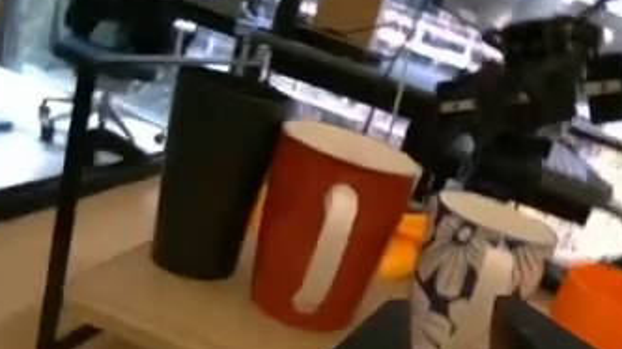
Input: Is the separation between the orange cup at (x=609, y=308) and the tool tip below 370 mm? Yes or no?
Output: Yes.
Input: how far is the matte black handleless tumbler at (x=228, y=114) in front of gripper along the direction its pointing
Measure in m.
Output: Still 0.268 m.
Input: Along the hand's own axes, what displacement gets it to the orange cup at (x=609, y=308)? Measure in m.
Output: The hand-frame displacement from the fingertips to the orange cup at (x=609, y=308) is 0.121 m to the right, 0.122 m down and 0.240 m forward.
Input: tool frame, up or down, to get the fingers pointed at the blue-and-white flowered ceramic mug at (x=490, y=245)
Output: To aim directly at the blue-and-white flowered ceramic mug at (x=490, y=245), the end effector must shift, in its own frame, down.
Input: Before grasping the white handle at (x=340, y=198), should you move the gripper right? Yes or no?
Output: No.
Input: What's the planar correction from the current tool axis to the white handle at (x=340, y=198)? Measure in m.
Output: The alignment correction needed for the white handle at (x=340, y=198) in the gripper's own frame is 0.042 m to the left and 0.046 m down.
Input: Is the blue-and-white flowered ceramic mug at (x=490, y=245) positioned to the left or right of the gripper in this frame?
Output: Right, judging by the image.
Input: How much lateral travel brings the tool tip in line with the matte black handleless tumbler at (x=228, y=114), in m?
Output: Looks like 0.113 m to the left.
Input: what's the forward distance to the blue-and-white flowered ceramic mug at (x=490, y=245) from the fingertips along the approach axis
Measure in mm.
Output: The blue-and-white flowered ceramic mug at (x=490, y=245) is 237 mm ahead.
